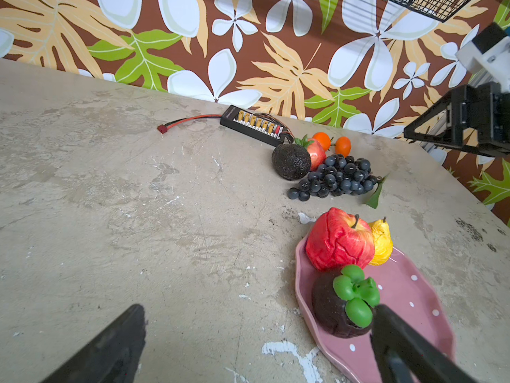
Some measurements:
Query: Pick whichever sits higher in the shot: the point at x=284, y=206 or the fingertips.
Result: the point at x=284, y=206
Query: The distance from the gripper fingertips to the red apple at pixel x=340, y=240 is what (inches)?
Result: 6.8
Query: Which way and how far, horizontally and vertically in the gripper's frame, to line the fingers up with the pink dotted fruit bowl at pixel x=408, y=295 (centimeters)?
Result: 19.6 to the right; 16.3 down
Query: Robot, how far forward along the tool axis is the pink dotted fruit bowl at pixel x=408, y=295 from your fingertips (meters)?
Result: 0.146
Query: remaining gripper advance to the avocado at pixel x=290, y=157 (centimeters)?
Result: 29.4
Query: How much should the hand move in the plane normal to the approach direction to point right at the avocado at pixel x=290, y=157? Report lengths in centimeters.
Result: 5.3 to the right; 3.9 down
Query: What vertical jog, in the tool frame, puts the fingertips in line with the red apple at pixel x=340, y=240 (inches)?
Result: 2.7 down
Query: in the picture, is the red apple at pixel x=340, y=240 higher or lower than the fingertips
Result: higher
